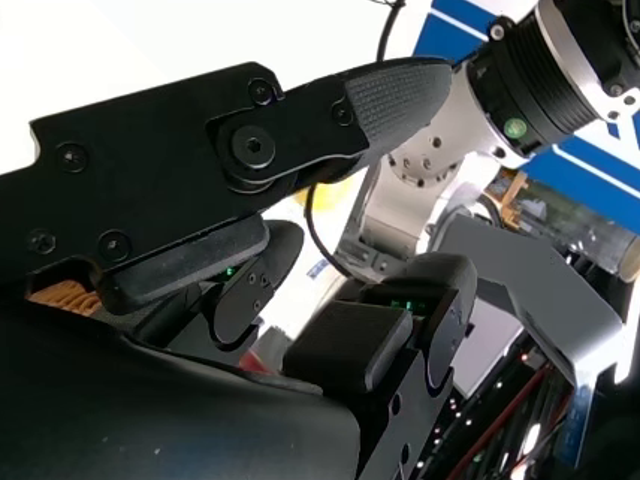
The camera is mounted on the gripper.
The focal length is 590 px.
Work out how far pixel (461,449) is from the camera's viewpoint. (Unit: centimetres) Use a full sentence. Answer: In camera coordinates, pixel (461,449) has a depth of 489.3 cm.
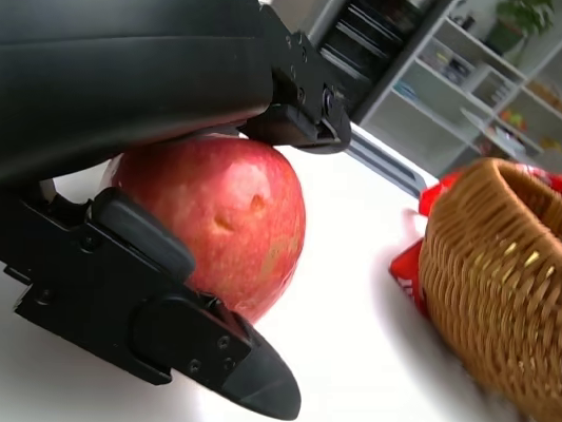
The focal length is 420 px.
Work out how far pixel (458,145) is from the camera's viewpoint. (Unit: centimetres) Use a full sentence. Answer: In camera coordinates, pixel (458,145) has a depth of 286.0 cm.
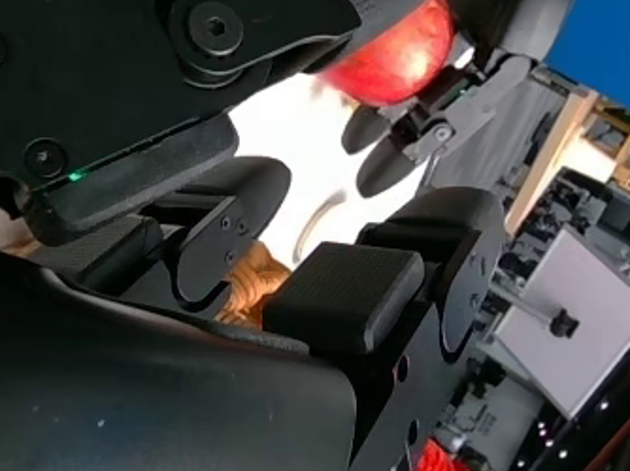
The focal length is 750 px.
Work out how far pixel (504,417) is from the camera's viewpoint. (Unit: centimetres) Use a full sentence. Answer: In camera coordinates, pixel (504,417) has a depth of 552.5 cm.
